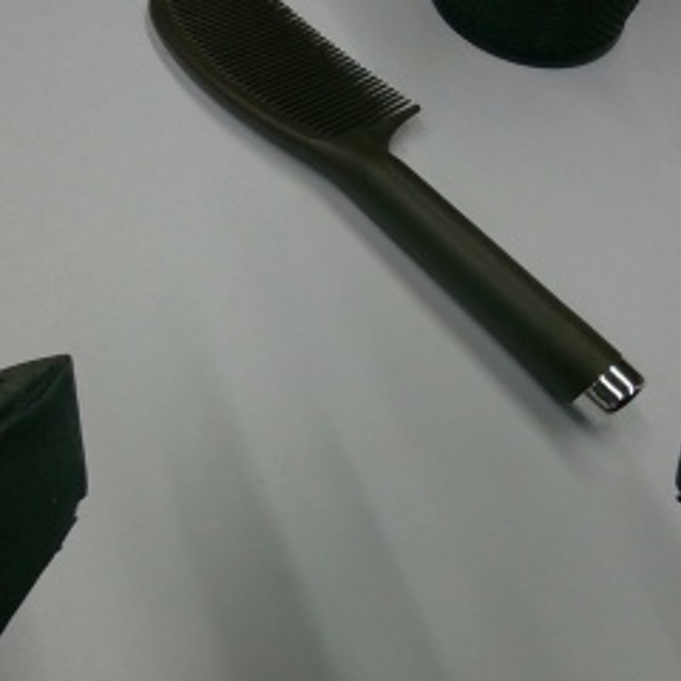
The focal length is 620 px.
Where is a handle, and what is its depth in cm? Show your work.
Position in the image: (543, 333)
Endpoints: (335, 142), (620, 405)
Apparent span = sqrt((620 - 335)**2 + (405 - 142)**2) = 388 px
True span ~ 11.3 cm
Depth = focal length * true span / apparent span = 620 * 11.3 / 388 = 18.1 cm
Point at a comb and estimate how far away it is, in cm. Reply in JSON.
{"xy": [268, 66], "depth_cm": 21.3}
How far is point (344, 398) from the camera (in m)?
0.169
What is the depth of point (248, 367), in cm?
16.9
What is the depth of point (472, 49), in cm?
23.5
